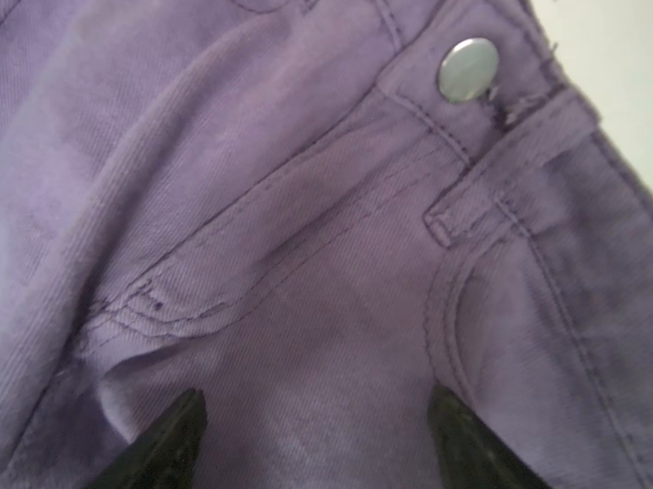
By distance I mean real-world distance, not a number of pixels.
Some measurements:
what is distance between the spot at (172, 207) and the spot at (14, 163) ~0.071 meters
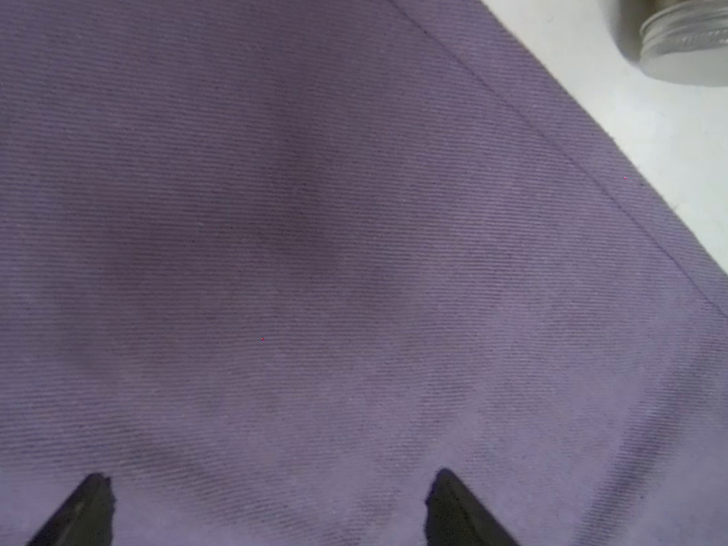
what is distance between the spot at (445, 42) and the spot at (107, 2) ~0.099 meters
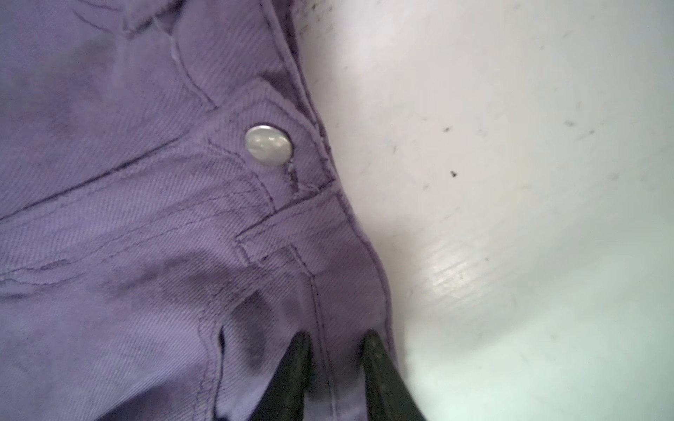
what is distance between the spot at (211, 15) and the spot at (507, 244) ~0.133 meters
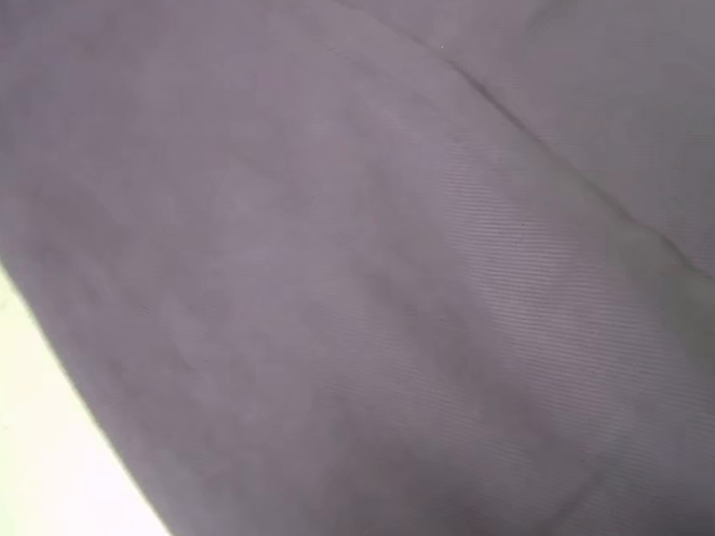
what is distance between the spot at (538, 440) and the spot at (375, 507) ~0.052 meters
